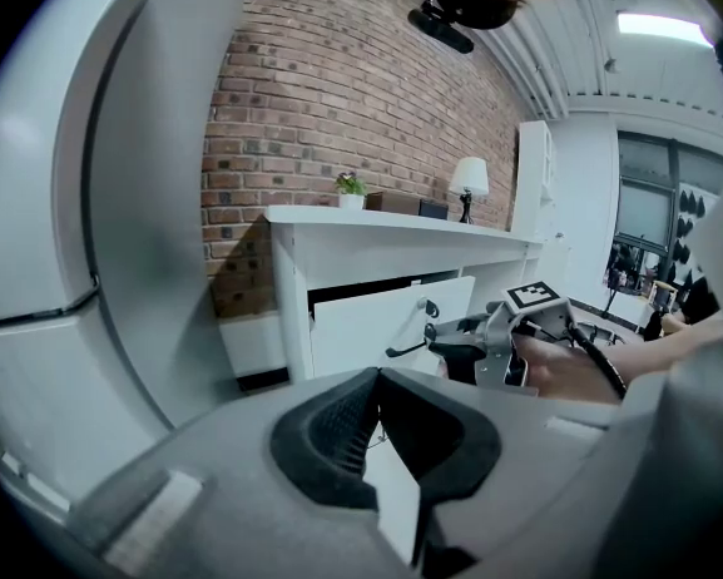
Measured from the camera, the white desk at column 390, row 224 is 0.173m away.
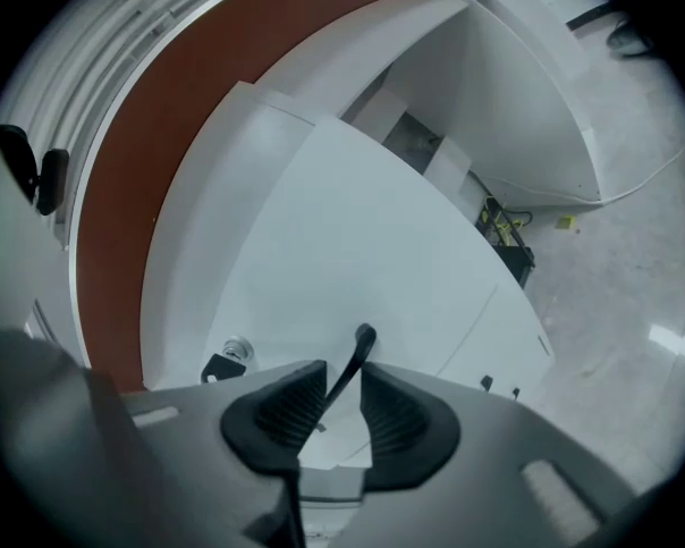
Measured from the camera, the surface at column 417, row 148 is 0.561m away.
